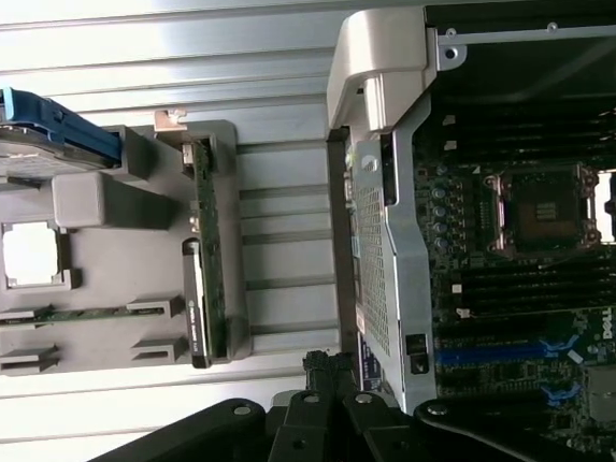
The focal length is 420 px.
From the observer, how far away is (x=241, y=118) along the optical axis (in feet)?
1.22

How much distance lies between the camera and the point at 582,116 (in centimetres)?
35.6

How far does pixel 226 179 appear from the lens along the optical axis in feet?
1.20

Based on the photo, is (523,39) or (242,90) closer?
(523,39)

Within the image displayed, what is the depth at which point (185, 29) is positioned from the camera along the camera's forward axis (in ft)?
1.21

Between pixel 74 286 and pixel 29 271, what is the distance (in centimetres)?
3.7

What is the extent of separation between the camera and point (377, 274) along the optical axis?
246mm

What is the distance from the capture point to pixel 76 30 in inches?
14.52

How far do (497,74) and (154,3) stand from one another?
29.0 cm

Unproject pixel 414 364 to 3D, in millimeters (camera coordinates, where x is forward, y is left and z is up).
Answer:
(203, -51, -65)

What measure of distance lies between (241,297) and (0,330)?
0.650 feet

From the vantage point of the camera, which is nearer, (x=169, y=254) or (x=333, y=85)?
(x=333, y=85)

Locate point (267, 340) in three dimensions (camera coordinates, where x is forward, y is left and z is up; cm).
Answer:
(37.0, 3.6, -9.6)

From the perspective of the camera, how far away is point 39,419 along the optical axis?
14.57 inches

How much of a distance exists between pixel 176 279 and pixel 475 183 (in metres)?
0.27

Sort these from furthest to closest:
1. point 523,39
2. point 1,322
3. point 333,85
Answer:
1. point 1,322
2. point 333,85
3. point 523,39

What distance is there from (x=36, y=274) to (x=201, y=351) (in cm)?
17.1

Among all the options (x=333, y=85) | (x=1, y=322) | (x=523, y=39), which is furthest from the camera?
(x=1, y=322)

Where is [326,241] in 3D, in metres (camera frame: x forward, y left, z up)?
(0.370, -0.016, -0.009)

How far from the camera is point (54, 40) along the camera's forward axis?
1.210 ft

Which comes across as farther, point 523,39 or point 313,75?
point 313,75

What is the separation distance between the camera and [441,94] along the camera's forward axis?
0.32m

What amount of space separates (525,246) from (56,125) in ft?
1.16
